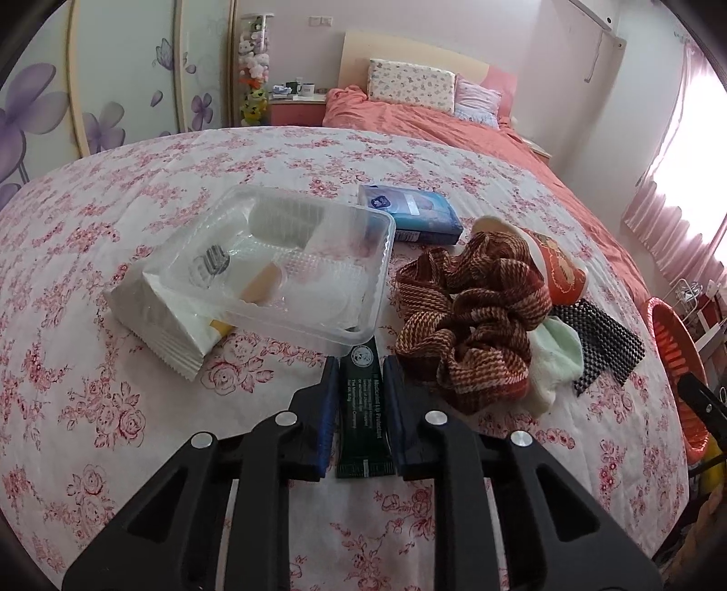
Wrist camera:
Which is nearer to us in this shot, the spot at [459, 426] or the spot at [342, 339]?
I'd say the spot at [459, 426].
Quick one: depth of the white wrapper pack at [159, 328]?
I'd say 100 mm.
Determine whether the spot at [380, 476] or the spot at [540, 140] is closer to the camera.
The spot at [380, 476] sits closer.
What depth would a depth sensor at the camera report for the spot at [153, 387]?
About 104 mm.
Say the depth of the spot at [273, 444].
Somewhere near 64 mm.
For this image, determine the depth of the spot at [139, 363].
Close to 109 mm.
